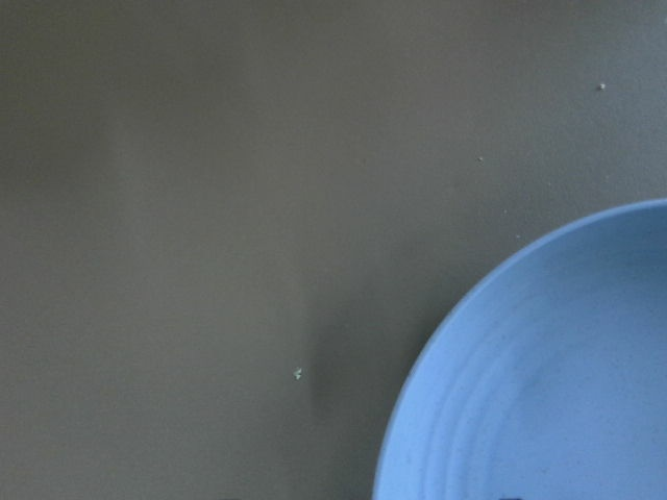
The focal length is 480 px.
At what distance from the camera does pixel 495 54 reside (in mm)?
205

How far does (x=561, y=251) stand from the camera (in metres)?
0.17

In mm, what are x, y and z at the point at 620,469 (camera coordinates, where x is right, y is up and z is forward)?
(110, -84, 186)

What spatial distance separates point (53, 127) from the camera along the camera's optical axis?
20.4 centimetres

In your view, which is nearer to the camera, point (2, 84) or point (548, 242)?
point (548, 242)

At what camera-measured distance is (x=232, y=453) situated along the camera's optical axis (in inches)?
7.56

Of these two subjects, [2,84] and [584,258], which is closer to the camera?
[584,258]

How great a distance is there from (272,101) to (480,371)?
0.14 meters

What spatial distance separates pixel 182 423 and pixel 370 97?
0.15m

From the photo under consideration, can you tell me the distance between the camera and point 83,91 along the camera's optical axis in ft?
0.68

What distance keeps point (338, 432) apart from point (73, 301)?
0.12 meters

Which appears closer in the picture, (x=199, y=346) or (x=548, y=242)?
(x=548, y=242)

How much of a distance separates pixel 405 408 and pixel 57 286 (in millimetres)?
147

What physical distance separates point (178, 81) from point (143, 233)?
6.6cm

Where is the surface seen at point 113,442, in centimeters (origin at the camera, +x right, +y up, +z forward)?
(-8.8, -7.5, 19.3)

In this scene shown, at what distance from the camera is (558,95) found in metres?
0.20

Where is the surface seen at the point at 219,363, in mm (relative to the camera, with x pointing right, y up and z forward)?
(-46, -44, 195)

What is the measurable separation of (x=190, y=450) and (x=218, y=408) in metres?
0.02

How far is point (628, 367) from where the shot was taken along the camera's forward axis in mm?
189

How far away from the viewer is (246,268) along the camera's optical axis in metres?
0.20

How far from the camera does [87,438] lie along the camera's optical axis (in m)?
0.19
